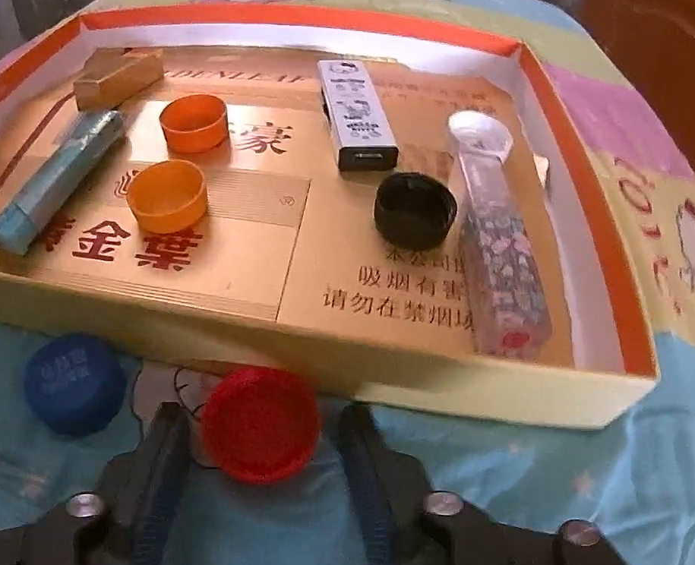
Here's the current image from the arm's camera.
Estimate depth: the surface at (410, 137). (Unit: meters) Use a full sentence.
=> The camera is separated from the surface at (410, 137) by 0.208 m.
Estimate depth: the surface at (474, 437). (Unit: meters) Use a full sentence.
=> The camera is separated from the surface at (474, 437) by 0.126 m.
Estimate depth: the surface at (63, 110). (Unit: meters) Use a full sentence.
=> The camera is separated from the surface at (63, 110) by 0.209 m.
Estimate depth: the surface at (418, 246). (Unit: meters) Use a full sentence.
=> The camera is separated from the surface at (418, 246) by 0.166 m.
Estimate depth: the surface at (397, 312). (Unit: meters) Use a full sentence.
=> The camera is separated from the surface at (397, 312) by 0.152 m.
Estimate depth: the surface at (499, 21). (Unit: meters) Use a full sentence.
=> The camera is separated from the surface at (499, 21) by 0.382 m.
